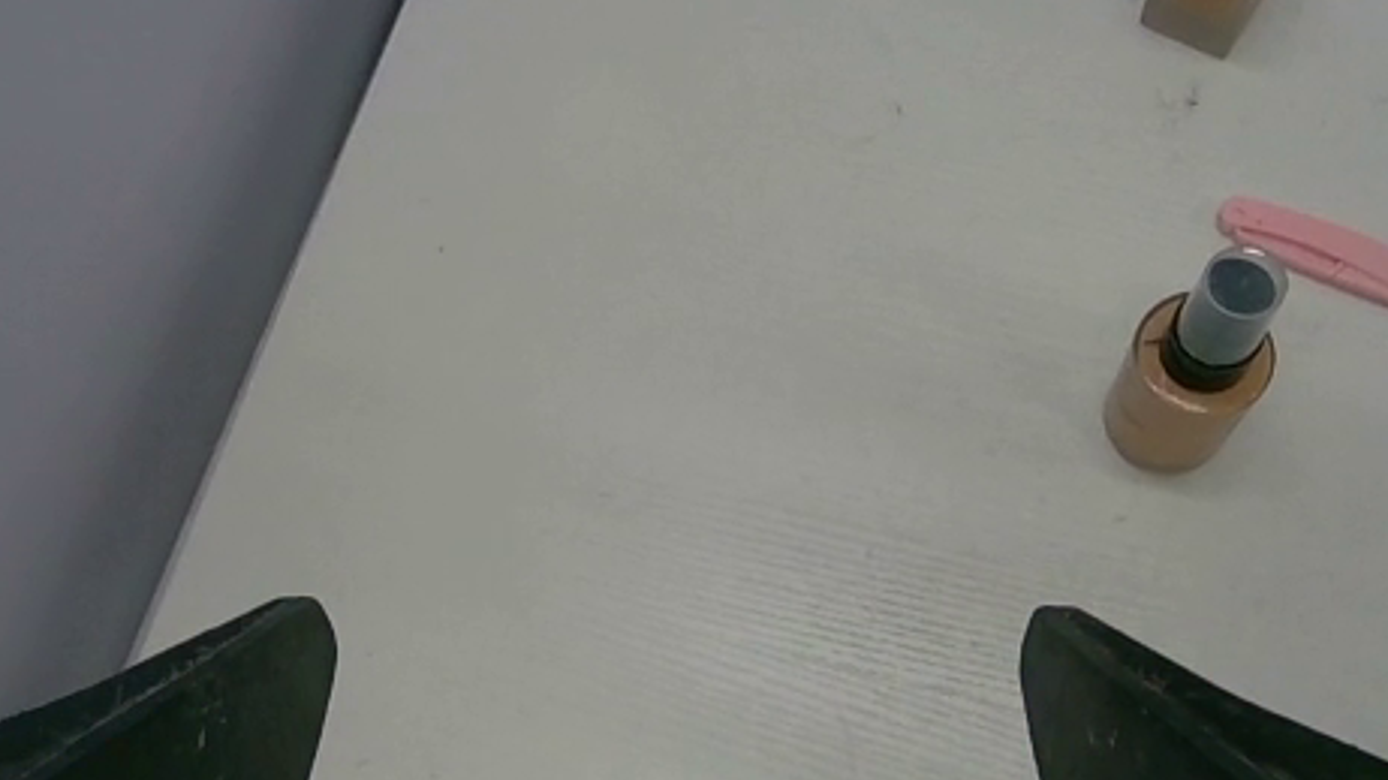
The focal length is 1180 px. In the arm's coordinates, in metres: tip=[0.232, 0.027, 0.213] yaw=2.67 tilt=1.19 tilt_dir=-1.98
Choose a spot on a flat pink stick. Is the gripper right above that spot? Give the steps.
Flat pink stick: pixel (1347, 263)
Spot straight below the gripper: (803, 759)
Offset right in the picture ≈ 0.169 m
Offset up in the picture ≈ 0.146 m
Picture right, in the arm's axes = (cos(yaw), sin(yaw)) = (cos(2.67), sin(2.67)) = (-0.891, 0.454)
Picture up, in the arm's axes = (-sin(yaw), cos(yaw)) = (-0.454, -0.891)
Move = offset right × picture right + offset up × picture up = 0.169 × (-0.891, 0.454) + 0.146 × (-0.454, -0.891) = (-0.217, -0.053) m
New position = tip + move = (0.232, 0.027) + (-0.217, -0.053) = (0.015, -0.026) m
Distance to move = √((-0.217)² + (-0.053)²) = 0.223 m
Lined up (within 0.02 m)? 0.223 ≥ 0.02, so no
